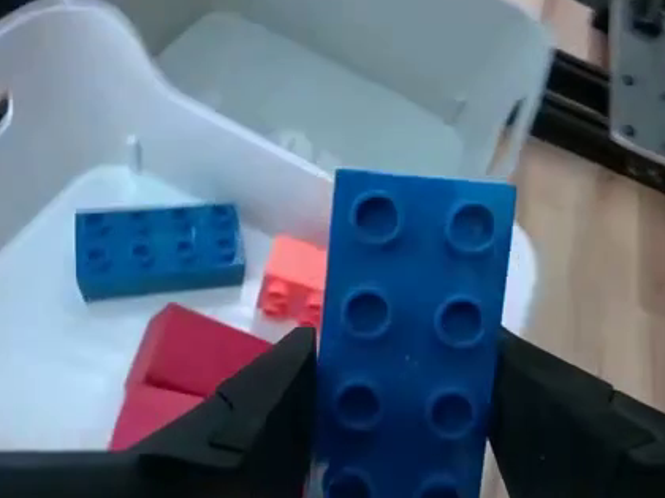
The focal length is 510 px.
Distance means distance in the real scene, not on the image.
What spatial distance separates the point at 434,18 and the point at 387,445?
25.4 cm

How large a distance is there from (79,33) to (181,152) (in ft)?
0.202

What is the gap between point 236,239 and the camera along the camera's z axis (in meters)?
0.223

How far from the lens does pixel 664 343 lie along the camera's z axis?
0.274 meters

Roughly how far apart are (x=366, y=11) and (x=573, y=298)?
199 millimetres

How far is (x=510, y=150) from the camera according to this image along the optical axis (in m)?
0.222

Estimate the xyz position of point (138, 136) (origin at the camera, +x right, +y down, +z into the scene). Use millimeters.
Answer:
(-89, -51, 238)

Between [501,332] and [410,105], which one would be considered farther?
[410,105]

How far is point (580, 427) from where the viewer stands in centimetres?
6.5

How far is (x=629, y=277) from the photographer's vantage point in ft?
0.962

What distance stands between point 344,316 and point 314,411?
1.8cm

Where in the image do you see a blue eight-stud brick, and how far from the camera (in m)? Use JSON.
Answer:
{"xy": [414, 337], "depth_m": 0.090}

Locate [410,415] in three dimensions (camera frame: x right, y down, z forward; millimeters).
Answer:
(14, 30, 90)

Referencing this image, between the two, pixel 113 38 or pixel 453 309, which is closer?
pixel 453 309

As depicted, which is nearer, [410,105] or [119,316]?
[119,316]

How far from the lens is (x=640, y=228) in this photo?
12.48 inches

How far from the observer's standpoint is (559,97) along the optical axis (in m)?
0.339

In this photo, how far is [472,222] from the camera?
89 millimetres

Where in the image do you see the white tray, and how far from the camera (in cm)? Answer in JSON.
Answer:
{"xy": [27, 68], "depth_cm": 18.2}
